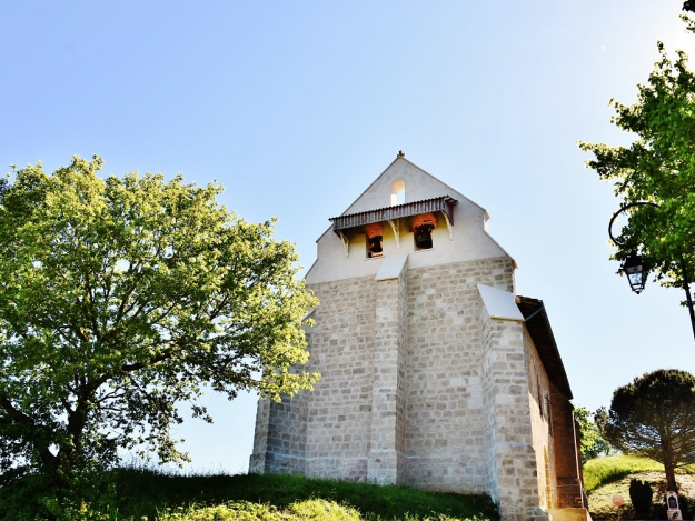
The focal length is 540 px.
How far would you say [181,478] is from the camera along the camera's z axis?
477 inches

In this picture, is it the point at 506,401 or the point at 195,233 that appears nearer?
the point at 195,233

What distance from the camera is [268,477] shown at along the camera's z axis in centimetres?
1281

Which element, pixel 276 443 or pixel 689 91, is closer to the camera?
pixel 689 91

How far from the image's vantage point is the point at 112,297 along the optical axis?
10841 millimetres

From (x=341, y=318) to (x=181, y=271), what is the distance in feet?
29.2

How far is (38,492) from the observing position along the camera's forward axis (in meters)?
9.87

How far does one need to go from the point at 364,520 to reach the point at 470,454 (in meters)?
5.30

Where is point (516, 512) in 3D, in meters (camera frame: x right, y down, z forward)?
(4.09, 6.12, 13.31)

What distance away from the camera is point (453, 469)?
51.0 ft

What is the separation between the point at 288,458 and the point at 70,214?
32.4 feet

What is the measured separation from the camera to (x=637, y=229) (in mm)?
11505

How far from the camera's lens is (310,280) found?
19.9 m

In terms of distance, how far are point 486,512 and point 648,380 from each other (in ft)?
87.9

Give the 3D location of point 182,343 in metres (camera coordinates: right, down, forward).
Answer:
(-3.45, 1.75, 11.23)

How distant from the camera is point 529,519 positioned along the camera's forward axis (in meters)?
13.2

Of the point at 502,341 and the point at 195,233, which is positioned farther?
the point at 502,341

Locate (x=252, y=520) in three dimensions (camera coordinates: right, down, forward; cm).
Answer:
(-173, 476, 985)

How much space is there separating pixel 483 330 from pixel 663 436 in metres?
22.8

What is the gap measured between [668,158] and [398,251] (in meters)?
10.3

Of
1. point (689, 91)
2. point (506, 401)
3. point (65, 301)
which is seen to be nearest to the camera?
point (65, 301)

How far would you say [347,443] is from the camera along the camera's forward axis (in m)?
16.5

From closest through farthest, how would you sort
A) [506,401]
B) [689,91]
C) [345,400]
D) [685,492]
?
[689,91], [506,401], [345,400], [685,492]
